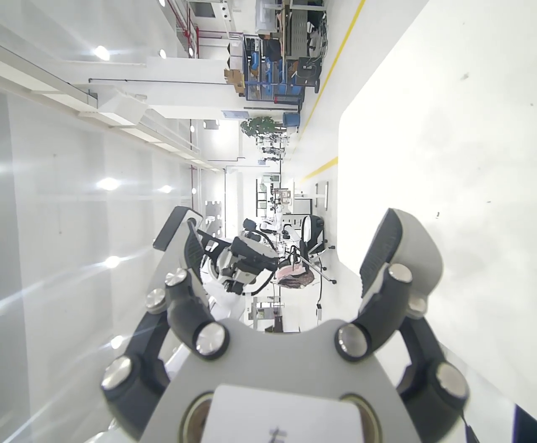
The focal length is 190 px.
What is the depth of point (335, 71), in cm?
269.1
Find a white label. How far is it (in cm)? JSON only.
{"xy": [241, 414], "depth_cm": 4.4}
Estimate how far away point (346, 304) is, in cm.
238.1
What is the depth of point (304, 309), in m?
4.365
